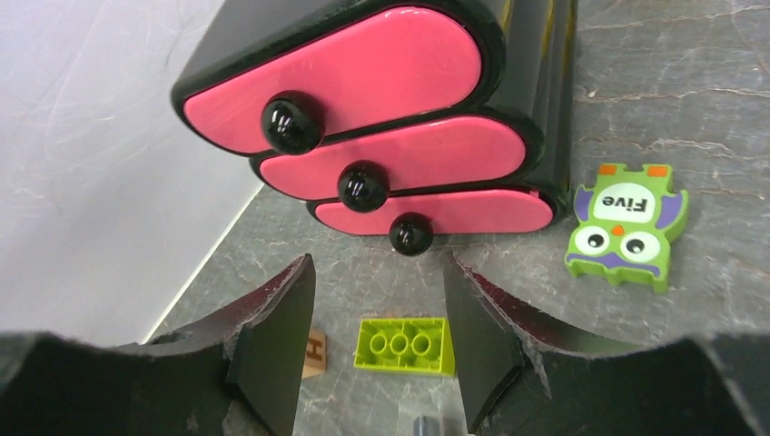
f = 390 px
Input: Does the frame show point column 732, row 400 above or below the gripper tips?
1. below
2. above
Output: 1.
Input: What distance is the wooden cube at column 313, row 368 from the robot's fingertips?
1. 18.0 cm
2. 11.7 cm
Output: 1.
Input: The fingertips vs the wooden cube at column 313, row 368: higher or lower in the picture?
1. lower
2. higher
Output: 2.
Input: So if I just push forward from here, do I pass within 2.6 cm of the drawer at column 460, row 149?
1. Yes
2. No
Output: 2.
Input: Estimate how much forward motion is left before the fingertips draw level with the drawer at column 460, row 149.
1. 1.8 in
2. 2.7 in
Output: 2.
